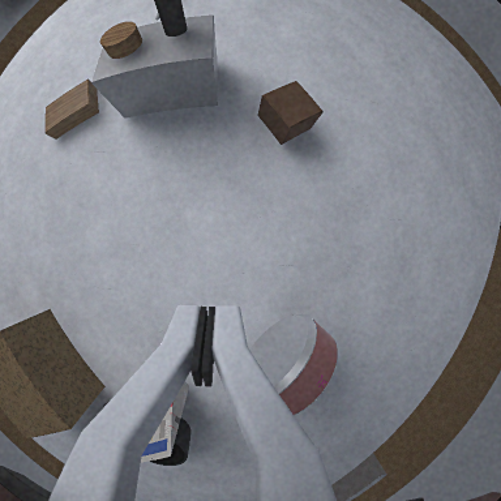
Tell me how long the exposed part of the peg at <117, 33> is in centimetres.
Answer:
1.8 cm
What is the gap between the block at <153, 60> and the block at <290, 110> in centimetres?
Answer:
4.0 cm
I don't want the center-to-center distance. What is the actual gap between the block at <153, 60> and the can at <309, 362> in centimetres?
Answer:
20.2 cm
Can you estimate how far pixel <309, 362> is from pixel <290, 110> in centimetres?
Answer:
18.4 cm
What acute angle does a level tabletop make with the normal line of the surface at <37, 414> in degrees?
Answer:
90°
